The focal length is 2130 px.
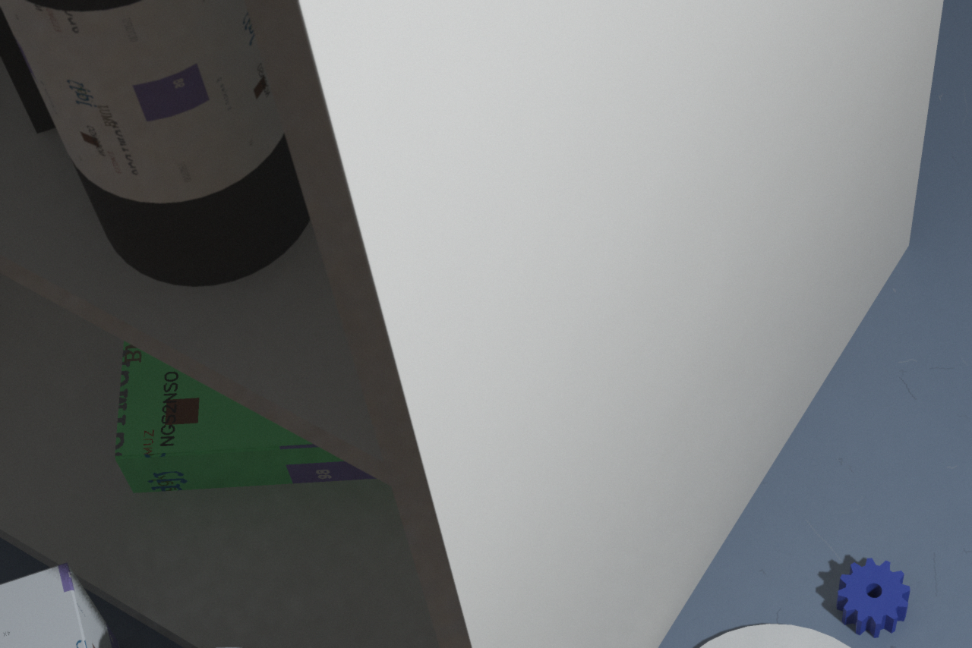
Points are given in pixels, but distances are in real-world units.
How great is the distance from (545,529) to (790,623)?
23.3cm

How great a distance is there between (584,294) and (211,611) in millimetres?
331

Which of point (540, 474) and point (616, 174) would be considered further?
point (540, 474)

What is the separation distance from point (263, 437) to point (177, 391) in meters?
0.042

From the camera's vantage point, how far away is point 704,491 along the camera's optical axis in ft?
2.560

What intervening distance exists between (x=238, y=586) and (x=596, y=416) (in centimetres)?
27.0

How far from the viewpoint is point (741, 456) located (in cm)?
80.8

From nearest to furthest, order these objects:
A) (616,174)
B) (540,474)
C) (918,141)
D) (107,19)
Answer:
(107,19) → (616,174) → (540,474) → (918,141)

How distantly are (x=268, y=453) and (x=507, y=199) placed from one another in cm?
37.6

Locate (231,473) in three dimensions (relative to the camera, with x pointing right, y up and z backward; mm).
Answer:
(-102, -60, -856)

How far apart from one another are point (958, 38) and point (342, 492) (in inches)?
13.80

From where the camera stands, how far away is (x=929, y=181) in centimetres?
92.5

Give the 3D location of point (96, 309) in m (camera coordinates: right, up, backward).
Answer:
(-0.103, 0.004, -0.563)

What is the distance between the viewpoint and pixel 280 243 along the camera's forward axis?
22.03 inches

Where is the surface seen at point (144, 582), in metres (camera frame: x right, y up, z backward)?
(-0.136, -0.103, -0.848)

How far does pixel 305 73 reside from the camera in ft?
1.254

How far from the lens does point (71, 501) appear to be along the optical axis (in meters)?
0.870

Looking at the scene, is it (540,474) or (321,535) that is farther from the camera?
(321,535)

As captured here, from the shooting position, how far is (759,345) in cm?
75.6

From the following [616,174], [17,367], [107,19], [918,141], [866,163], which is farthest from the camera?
[17,367]

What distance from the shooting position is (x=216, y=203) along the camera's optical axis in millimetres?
531

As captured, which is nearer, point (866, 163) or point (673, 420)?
point (673, 420)

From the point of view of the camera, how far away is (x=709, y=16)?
551mm
